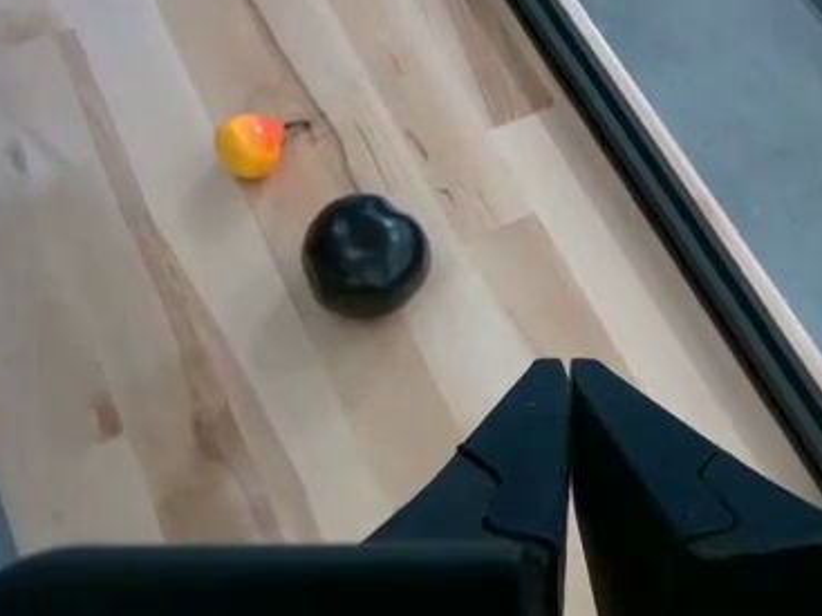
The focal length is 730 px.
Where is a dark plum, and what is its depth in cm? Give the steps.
Location: (363, 254)
Edge pixels: (319, 213), (408, 302)
Apparent span = √((408 − 319)² + (302 − 213)²) = 126 px
Real span ≈ 5.7 cm
Depth = focal length × real span ÷ apparent span = 730 × 5.7 ÷ 126 = 33.0 cm
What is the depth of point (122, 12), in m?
0.40
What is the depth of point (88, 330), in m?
0.34
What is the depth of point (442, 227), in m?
0.38
